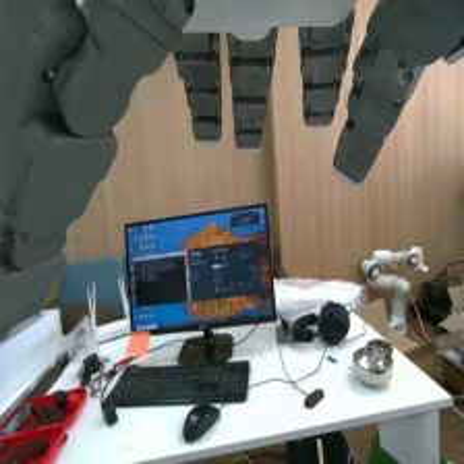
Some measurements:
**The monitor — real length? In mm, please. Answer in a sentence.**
End to end, the monitor spans about 531 mm.

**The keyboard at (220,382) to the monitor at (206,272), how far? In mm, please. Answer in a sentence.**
The actual distance between the keyboard at (220,382) and the monitor at (206,272) is close to 302 mm.

